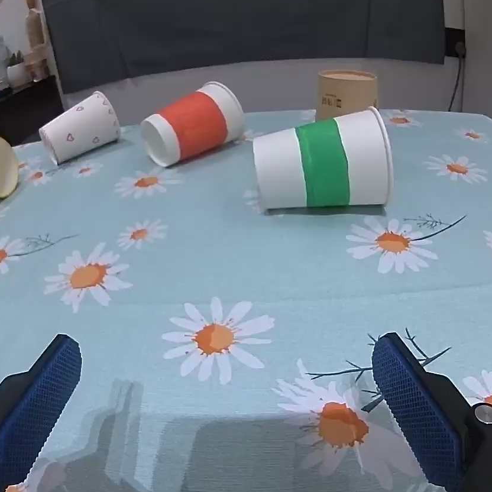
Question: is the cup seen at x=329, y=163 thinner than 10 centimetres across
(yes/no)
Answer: Yes.

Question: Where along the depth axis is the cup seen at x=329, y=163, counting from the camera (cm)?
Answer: 22.5 centimetres.

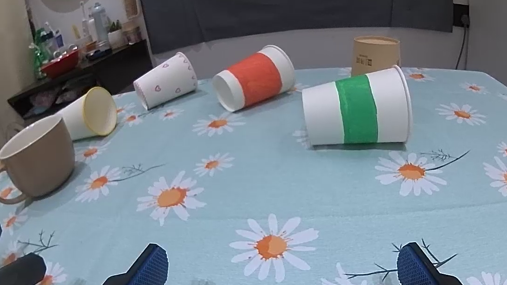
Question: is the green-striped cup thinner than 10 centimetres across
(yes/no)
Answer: Yes.

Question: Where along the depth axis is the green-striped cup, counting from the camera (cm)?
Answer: 22.5 centimetres.

